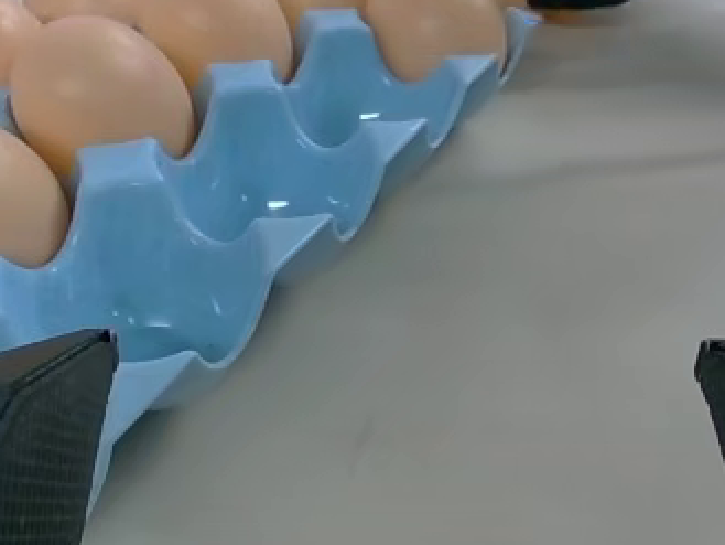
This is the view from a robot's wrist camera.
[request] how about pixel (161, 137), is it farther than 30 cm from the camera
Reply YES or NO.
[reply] NO.
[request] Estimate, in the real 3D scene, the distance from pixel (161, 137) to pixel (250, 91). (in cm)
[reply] 2.5 cm.
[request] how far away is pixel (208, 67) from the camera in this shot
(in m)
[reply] 0.219 m.
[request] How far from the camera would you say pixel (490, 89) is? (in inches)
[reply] 10.6 in.
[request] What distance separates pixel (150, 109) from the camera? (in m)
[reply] 0.193 m.
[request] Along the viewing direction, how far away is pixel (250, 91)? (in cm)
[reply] 20.8 cm.
